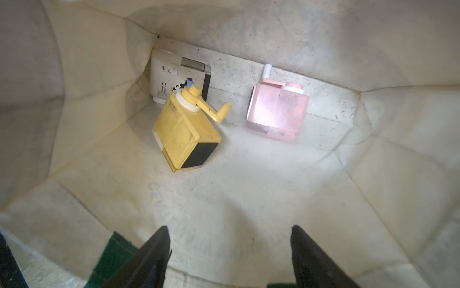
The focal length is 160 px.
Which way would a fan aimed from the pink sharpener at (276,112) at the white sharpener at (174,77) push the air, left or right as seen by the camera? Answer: Left.
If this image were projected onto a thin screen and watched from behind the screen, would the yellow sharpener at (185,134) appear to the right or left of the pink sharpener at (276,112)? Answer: Right.
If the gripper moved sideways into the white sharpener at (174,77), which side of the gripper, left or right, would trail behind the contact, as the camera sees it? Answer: Right.
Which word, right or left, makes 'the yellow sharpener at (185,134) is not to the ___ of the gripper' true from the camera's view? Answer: Right.
